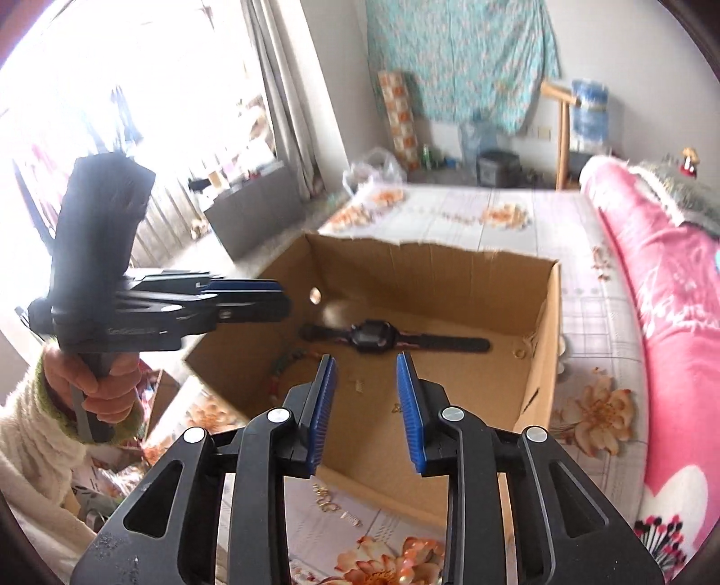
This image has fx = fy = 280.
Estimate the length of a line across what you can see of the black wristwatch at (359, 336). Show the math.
Actual span ≈ 20.1 cm
Endpoints: (299, 336), (456, 336)
Span in pixels = 456 - 299 = 157 px
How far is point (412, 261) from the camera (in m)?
0.292
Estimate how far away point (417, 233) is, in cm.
49.0
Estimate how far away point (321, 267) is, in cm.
37.4
